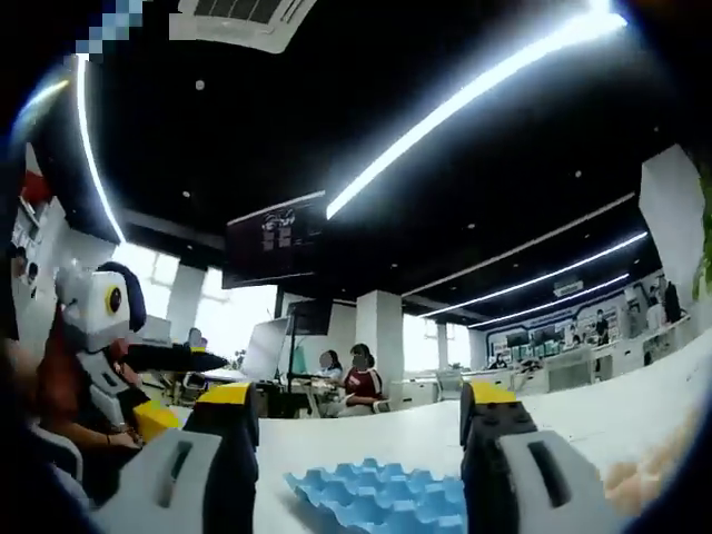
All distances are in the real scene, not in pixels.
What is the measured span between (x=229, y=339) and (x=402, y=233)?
11.866 feet

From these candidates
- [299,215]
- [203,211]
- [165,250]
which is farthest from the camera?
[165,250]

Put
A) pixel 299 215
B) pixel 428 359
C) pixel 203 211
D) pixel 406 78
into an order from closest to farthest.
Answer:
pixel 299 215, pixel 406 78, pixel 203 211, pixel 428 359

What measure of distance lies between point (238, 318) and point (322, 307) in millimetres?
2934

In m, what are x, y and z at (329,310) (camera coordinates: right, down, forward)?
(-0.262, 0.310, 2.048)

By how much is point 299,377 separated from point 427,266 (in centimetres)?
287.8

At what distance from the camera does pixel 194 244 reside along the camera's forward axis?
3.284m

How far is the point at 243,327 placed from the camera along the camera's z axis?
13.446ft

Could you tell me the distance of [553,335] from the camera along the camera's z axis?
388.4cm

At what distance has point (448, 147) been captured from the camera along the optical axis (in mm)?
1881

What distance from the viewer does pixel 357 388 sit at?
221.2 centimetres

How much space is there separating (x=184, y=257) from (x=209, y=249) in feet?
2.847

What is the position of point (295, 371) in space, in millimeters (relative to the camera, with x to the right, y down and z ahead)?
(-556, 825, 1864)

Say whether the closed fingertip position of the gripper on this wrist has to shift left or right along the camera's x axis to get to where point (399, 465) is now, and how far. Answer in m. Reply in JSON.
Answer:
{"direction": "right", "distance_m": 0.045}

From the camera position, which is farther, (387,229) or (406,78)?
(387,229)

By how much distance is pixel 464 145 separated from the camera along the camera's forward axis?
1.832m

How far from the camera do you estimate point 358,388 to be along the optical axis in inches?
86.94

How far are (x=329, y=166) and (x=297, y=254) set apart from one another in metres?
1.627

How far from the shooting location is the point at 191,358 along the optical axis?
20.2cm

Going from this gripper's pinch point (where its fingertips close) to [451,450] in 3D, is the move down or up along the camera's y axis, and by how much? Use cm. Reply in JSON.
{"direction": "down", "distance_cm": 29.1}

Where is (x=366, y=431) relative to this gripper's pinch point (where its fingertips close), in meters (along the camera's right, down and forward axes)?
(0.008, 0.379, 0.424)

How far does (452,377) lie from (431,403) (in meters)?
0.524

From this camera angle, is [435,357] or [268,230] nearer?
[268,230]

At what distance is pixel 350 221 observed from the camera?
297.5cm

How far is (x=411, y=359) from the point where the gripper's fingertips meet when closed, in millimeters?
5903

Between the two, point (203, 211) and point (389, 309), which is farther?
point (389, 309)

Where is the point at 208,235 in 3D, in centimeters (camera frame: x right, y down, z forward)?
(-240.3, -64.6, 314.1)
